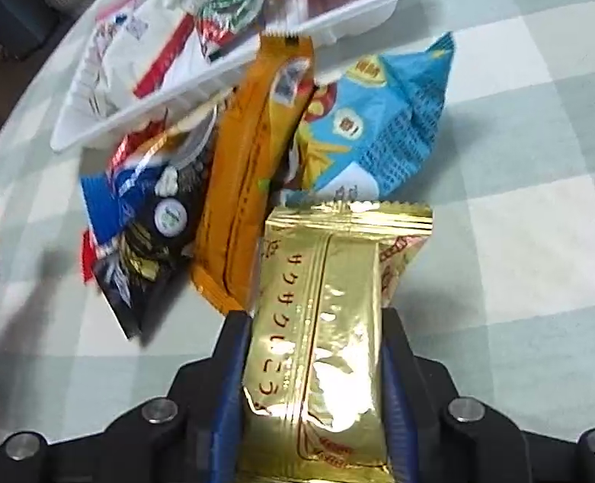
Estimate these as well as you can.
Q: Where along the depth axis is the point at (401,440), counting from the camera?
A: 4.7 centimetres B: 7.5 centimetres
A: B: 7.5 centimetres
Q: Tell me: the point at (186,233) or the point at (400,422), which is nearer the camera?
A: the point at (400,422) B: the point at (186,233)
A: A: the point at (400,422)
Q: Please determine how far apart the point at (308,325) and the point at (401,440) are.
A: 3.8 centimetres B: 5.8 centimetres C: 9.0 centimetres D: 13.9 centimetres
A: A: 3.8 centimetres
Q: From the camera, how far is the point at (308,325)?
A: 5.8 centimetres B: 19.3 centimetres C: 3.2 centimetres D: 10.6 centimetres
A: D: 10.6 centimetres
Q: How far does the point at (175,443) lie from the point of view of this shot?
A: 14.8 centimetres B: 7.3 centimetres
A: B: 7.3 centimetres
